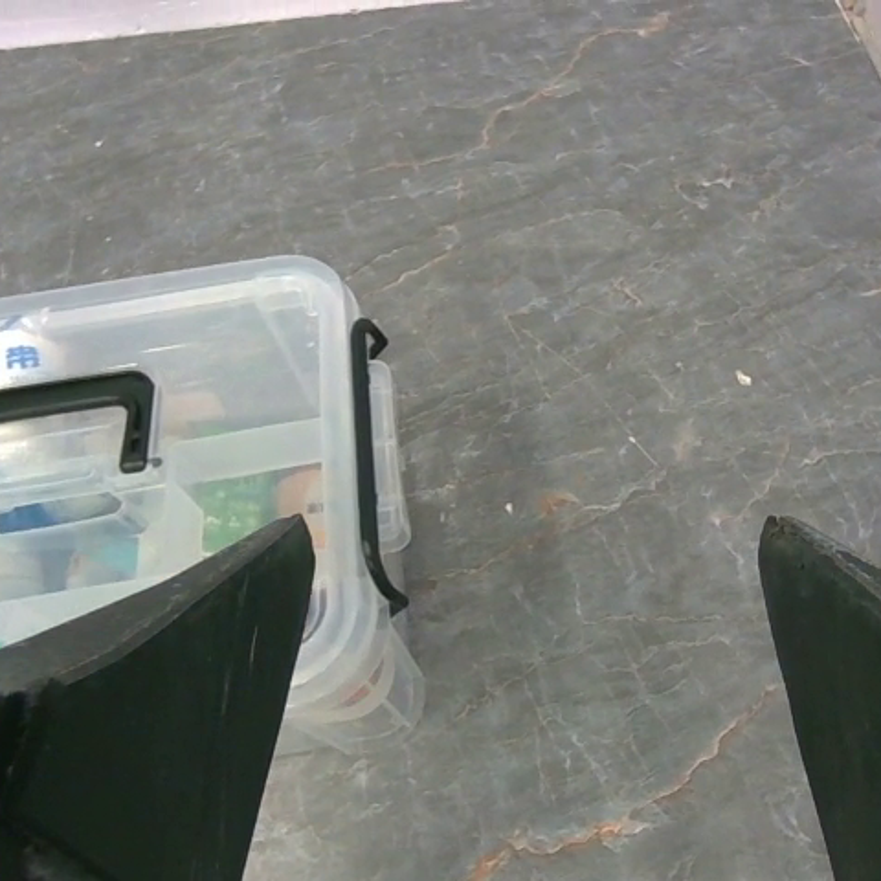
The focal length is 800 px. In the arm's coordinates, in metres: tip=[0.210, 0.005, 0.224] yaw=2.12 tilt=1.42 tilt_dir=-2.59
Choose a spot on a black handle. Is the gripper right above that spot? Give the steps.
Black handle: pixel (109, 390)
Going straight down, the gripper lands at: (565, 739)
Error right in the picture: about -0.151 m
Error up in the picture: about 0.092 m
Picture right, in the arm's axes = (cos(yaw), sin(yaw)) = (cos(2.12), sin(2.12)) = (-0.522, 0.853)
Picture up, in the arm's axes = (-sin(yaw), cos(yaw)) = (-0.853, -0.522)
Move = error right * picture right + error up * picture up = -0.151 * (-0.522, 0.853) + 0.092 * (-0.853, -0.522) = (0.000, -0.177) m
Target = tip + move = (0.210, 0.005) + (0.000, -0.177) = (0.210, -0.172) m
Length of the move = sqrt(0.000^2 + (-0.177)^2) = 0.177 m
Lined up (within 0.02 m)? 0.177 >= 0.02, so no
